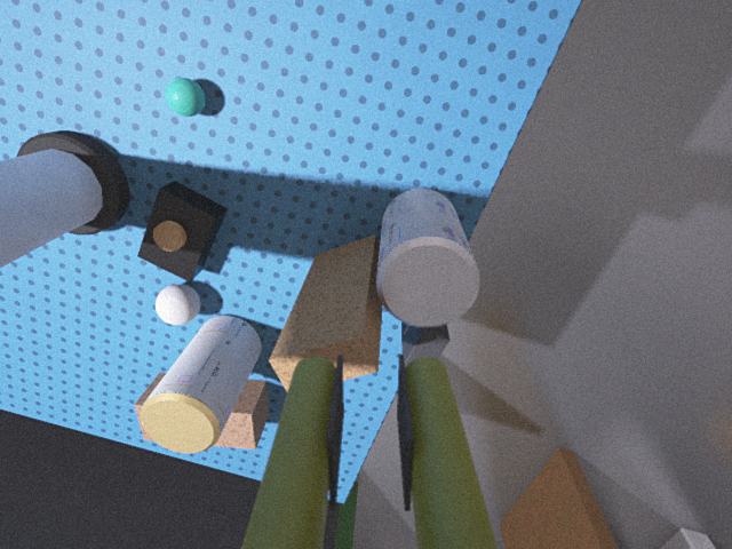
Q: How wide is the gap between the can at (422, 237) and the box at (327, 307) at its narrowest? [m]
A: 0.007 m
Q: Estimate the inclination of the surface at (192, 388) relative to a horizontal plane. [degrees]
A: 90°
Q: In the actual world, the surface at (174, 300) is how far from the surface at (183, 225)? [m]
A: 0.074 m
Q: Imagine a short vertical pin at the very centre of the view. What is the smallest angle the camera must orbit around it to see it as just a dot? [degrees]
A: 27°
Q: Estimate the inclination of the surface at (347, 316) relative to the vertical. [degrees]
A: 0°
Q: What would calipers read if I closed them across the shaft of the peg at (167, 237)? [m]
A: 0.026 m
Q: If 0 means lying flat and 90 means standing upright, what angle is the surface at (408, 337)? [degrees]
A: 90°
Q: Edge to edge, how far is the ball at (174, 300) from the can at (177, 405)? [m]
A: 0.013 m
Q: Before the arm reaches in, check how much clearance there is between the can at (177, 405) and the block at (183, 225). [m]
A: 0.051 m
